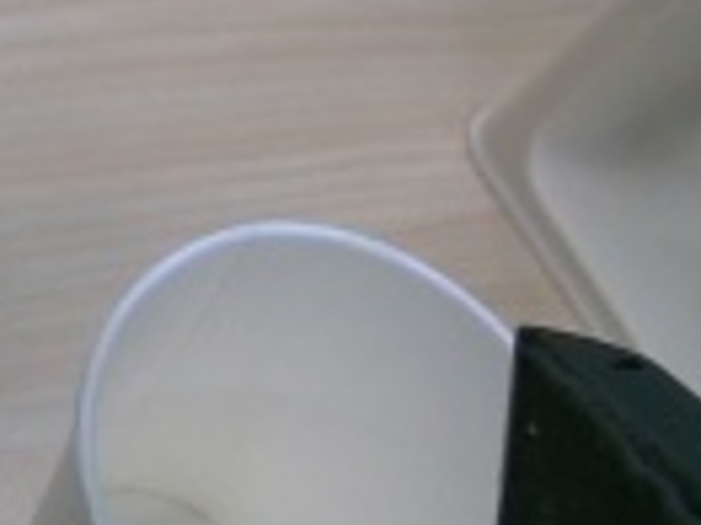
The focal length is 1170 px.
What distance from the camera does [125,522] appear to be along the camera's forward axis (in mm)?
233

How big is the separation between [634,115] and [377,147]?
0.070 m

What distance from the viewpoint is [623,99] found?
326 mm

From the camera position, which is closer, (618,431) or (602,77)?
(618,431)

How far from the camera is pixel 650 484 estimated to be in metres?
0.084

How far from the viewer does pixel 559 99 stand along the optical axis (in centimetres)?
32.0

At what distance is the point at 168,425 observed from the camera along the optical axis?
8.49 inches

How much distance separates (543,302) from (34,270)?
139mm

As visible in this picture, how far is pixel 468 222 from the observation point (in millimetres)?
323

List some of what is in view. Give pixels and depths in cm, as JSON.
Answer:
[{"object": "cup", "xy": [291, 506], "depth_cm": 22.3}]

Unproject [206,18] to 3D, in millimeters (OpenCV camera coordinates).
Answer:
(-39, -65, 313)

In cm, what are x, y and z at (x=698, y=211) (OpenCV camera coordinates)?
(9.6, -1.4, 35.4)

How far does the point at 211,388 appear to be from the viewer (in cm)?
20.6

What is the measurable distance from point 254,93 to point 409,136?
0.151 ft

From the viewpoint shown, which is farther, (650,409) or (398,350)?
(398,350)

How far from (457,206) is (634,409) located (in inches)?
9.18

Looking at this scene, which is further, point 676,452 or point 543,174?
point 543,174

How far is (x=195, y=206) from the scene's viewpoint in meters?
0.282
